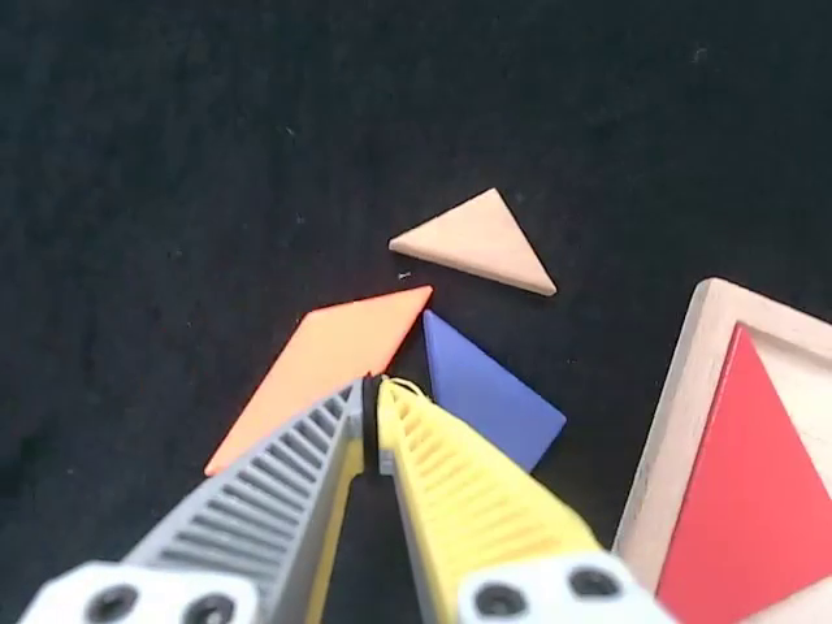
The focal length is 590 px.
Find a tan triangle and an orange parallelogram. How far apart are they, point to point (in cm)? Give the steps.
Tan triangle: pixel (480, 246), depth: about 16.5 cm
Orange parallelogram: pixel (321, 372), depth: about 15.2 cm
Difference across the image: about 5.4 cm
Depth difference = 16.5 - 15.2 = 1.3 cm
Straight-line distance = sqrt(difference across the image^2 + depth difference^2) = sqrt(5.4^2 + 1.3^2) = 5.6 cm
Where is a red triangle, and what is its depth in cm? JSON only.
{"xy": [748, 493], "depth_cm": 15.6}
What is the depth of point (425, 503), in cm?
9.4
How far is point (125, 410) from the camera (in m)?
0.157
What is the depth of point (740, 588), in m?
0.151
